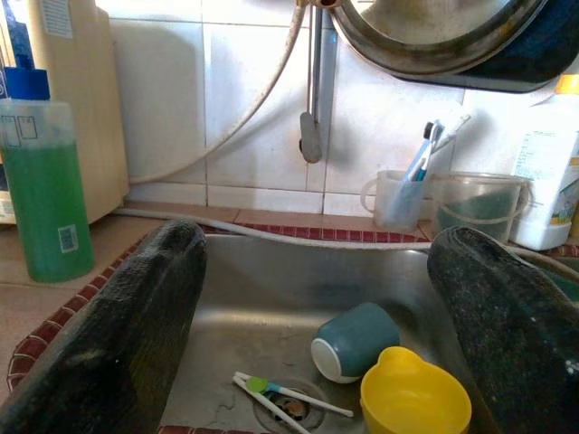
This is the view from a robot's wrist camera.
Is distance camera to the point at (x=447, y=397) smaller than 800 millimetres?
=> Yes.
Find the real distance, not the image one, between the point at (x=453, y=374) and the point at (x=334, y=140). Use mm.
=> The distance is about 361 millimetres.
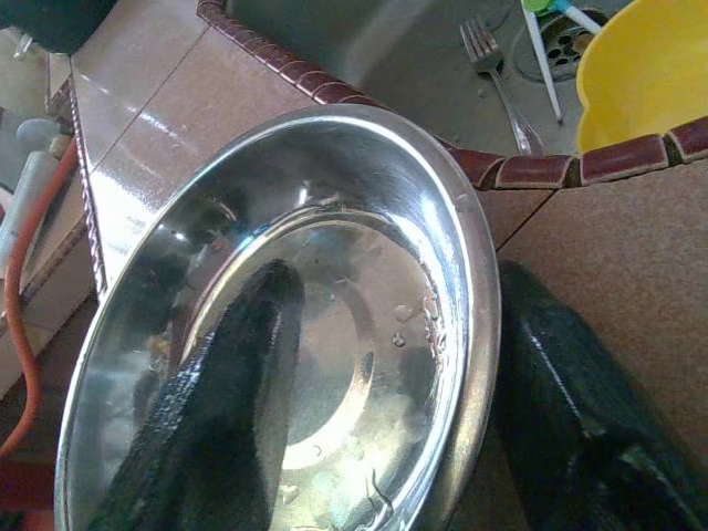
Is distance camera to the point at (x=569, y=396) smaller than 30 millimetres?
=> No.
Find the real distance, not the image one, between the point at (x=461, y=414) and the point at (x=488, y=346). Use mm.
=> The distance is about 11 millimetres.
